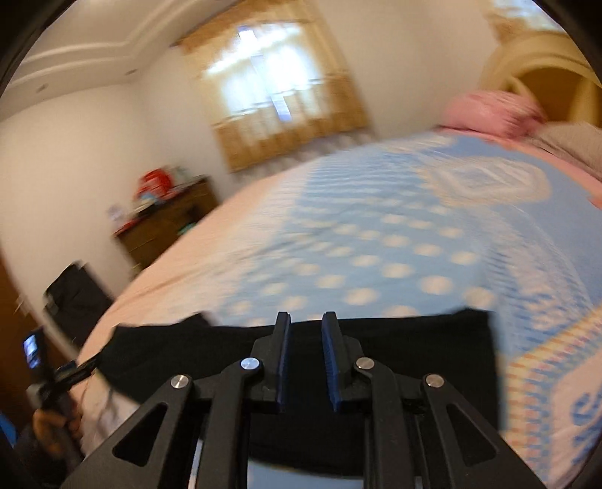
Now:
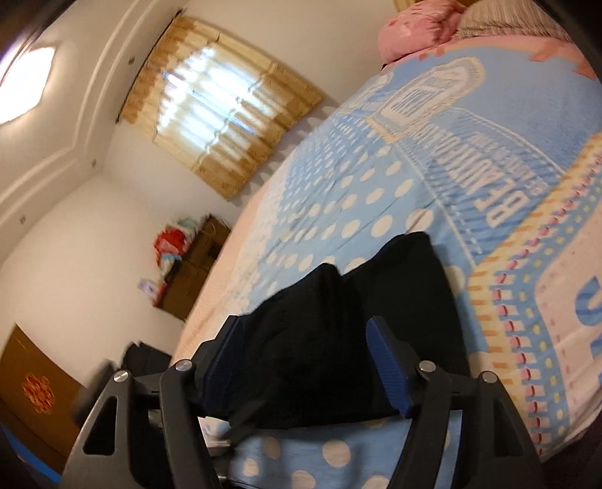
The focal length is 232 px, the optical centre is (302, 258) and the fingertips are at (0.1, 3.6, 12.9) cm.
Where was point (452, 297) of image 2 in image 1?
[495, 380]
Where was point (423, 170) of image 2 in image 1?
[482, 250]
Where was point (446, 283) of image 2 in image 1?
[493, 367]
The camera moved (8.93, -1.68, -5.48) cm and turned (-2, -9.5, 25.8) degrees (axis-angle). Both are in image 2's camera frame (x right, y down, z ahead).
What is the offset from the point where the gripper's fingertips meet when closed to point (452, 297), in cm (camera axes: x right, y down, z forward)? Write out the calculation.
In image 1: (495, 380)
Lens distortion: too large to triangulate
Estimated depth ≈ 13.6 cm
Right of the camera ≈ 10.5 cm
Down from the camera ≈ 2.7 cm
Offset = (right, down, depth) − fingertips = (10.5, 2.7, 13.6) − (0.1, 3.6, 12.9) = (10.4, -0.9, 0.7) cm
If I closed now, would that point be between the fingertips? no
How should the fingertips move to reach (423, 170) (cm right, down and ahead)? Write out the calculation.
In image 1: (482, 250)
Lens distortion: too large to triangulate
Estimated depth ≈ 24.6 cm
Right of the camera ≈ 15.0 cm
Down from the camera ≈ -11.0 cm
Offset = (right, down, depth) − fingertips = (15.0, -11.0, 24.6) − (0.1, 3.6, 12.9) = (14.9, -14.6, 11.7) cm
If I closed now, would that point be between the fingertips? no
